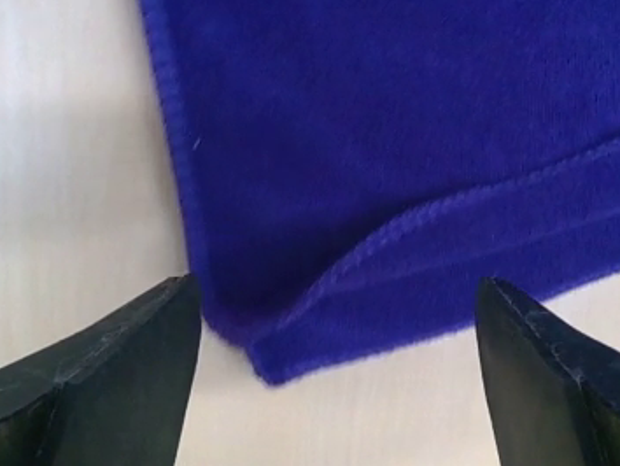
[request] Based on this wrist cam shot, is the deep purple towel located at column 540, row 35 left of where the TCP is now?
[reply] no
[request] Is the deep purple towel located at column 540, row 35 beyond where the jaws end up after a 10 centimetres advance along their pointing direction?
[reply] no
